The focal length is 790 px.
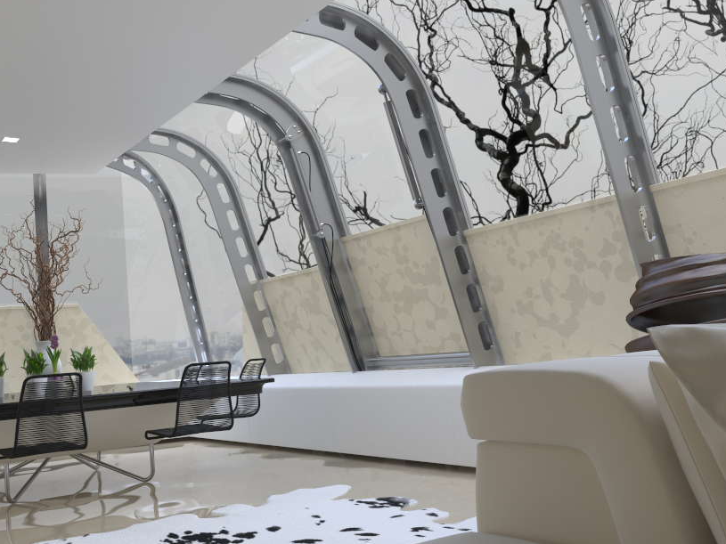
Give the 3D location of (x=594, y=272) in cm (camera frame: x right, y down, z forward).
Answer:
(147, 0, 507)

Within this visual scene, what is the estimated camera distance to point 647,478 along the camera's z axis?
1530 millimetres

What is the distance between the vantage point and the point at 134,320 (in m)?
9.54

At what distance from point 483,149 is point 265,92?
215 cm

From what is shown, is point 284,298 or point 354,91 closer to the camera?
point 354,91

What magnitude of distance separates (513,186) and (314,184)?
208 centimetres

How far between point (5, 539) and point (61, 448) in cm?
58

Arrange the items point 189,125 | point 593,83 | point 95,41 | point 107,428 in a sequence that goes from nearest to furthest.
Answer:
point 593,83 → point 95,41 → point 107,428 → point 189,125

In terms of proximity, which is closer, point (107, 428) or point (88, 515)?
point (88, 515)

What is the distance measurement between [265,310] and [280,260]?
64cm

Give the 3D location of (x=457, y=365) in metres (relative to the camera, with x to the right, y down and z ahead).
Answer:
(0.74, 0.73, 6.19)

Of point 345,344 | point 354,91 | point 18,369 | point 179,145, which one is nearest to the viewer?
point 354,91

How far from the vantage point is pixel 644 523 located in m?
1.53

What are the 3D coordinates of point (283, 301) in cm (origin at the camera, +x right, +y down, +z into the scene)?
(-81, 30, 806)

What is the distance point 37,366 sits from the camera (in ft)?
19.7

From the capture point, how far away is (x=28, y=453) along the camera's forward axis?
4.58 m

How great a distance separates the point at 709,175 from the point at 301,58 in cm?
320

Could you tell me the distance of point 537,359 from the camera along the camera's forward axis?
5655 millimetres

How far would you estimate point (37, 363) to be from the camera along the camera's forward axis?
6.02 meters

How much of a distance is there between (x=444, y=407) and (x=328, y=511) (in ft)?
4.89

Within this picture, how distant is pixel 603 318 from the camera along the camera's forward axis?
512cm

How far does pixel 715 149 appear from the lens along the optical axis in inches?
170
